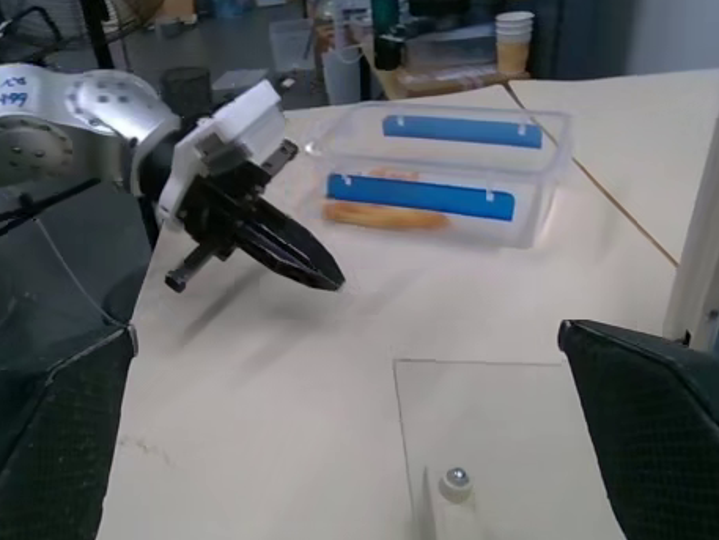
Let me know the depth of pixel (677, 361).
7.6cm
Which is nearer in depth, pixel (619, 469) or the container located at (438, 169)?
Pixel (619, 469)
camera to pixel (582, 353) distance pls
9.8cm
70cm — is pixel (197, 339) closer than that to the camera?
Yes
